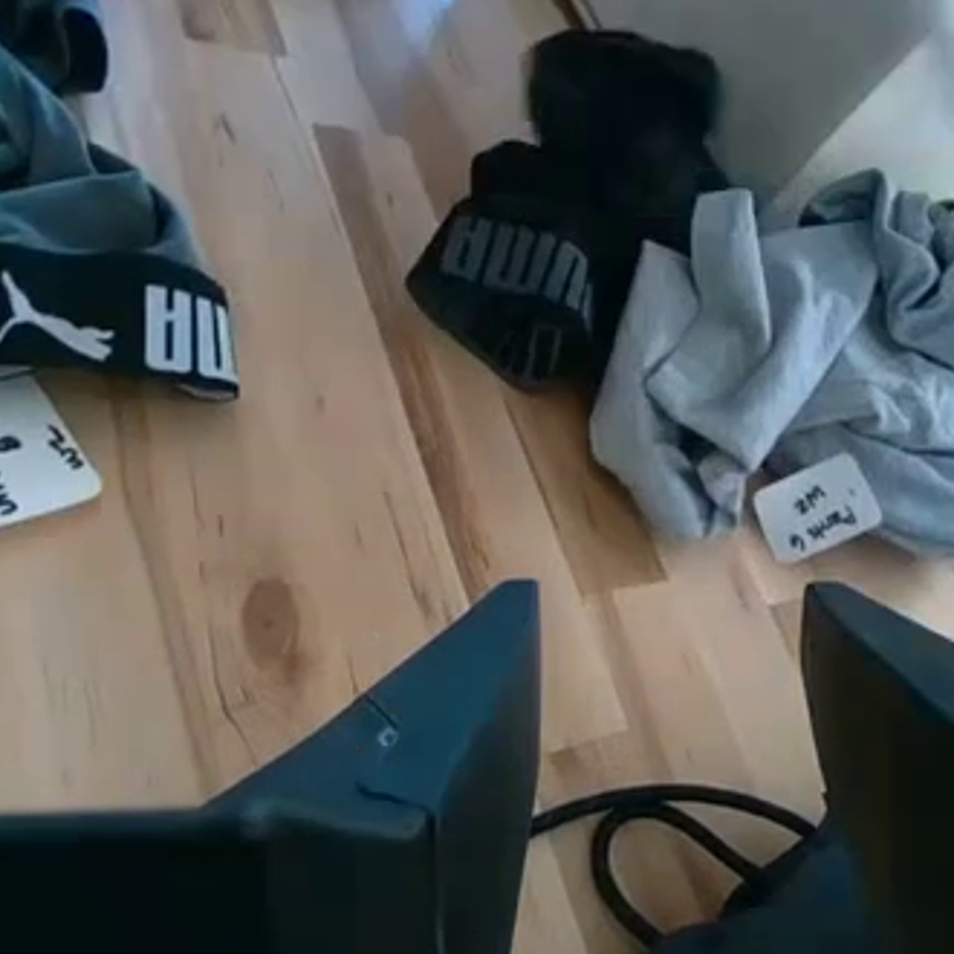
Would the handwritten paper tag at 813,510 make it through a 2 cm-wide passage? no
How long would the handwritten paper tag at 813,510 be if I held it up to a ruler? The length of the handwritten paper tag at 813,510 is about 5.1 cm.
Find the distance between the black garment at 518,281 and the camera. The camera is separated from the black garment at 518,281 by 36.6 cm.
